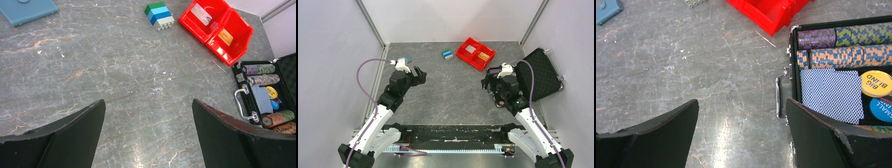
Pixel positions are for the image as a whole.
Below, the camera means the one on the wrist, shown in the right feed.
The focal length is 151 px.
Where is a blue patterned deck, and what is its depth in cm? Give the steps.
Position in the image: (831, 94)
Edges: (802, 98), (861, 95)
Apparent size = √((861 - 802)² + (98 - 95)²) = 59 px
Real size ≈ 10.2 cm
Distance = focal length × real size / apparent size = 151 × 10.2 / 59 = 26.1 cm
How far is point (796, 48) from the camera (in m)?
0.298
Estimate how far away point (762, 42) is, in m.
0.365
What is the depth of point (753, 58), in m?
0.360
